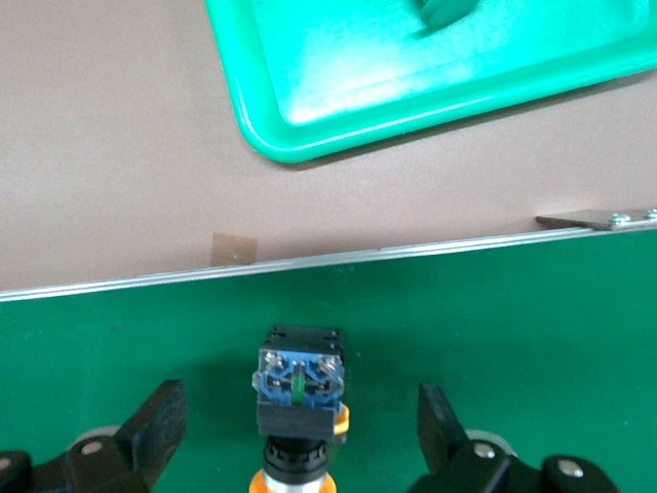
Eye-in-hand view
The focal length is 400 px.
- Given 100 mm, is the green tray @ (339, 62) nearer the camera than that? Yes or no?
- no
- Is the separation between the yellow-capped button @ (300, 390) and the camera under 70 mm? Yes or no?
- no
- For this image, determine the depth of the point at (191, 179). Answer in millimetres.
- Approximately 249 mm.
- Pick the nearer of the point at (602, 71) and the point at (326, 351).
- The point at (326, 351) is the nearer one.
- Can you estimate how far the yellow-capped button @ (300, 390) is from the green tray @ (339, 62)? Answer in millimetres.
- Looks like 186 mm.
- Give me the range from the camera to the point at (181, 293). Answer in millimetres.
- That's 186 mm.
